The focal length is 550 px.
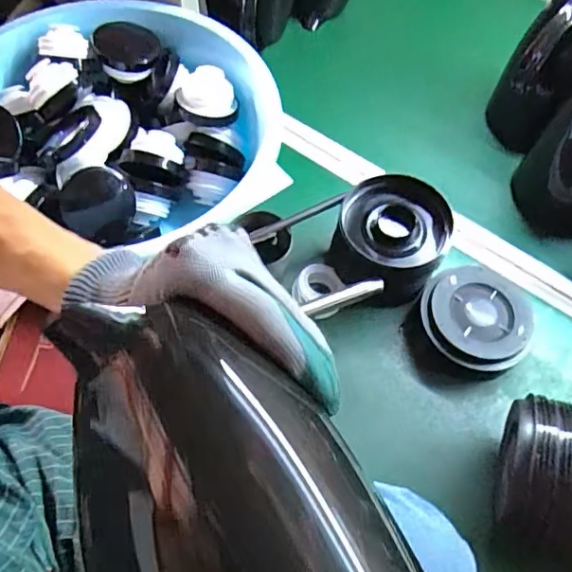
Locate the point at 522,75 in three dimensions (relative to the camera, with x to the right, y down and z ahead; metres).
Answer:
(0.276, -0.246, 0.642)

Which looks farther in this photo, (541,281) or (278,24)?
(278,24)

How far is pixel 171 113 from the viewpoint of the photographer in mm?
665

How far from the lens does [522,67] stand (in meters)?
0.632

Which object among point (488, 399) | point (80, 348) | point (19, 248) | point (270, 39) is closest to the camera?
point (80, 348)

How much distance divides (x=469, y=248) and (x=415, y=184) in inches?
4.39

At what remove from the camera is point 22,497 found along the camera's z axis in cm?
42.4

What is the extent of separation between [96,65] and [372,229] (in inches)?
15.03

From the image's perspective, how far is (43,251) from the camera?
0.317 m

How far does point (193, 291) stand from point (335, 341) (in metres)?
0.365

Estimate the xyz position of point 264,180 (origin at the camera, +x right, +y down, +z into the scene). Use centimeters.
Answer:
(-2.5, -12.5, 65.2)

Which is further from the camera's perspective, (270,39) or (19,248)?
(270,39)

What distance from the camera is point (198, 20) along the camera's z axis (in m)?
0.647

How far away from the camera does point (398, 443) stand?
562 mm

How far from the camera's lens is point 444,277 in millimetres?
605

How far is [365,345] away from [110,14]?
0.504m

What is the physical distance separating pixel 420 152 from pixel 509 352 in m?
0.448

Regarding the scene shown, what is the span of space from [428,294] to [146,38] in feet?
1.525

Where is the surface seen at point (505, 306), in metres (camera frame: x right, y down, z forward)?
(0.239, 0.022, 0.598)

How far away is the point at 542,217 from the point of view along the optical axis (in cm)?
71.5

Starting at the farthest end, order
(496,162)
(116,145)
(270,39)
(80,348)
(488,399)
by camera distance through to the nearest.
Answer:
1. (270,39)
2. (496,162)
3. (116,145)
4. (488,399)
5. (80,348)

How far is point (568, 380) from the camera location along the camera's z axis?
0.594m

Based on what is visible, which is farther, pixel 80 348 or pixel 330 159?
pixel 330 159
